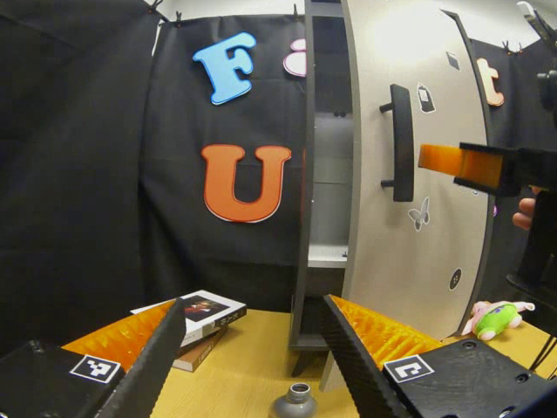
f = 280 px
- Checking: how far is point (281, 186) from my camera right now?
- About 90.5 cm
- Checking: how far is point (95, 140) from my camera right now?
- About 73.0 cm
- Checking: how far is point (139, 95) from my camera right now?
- About 87.2 cm
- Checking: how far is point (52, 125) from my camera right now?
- About 58.1 cm
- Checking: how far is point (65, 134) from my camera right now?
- About 62.9 cm
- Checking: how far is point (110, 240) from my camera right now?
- About 80.2 cm
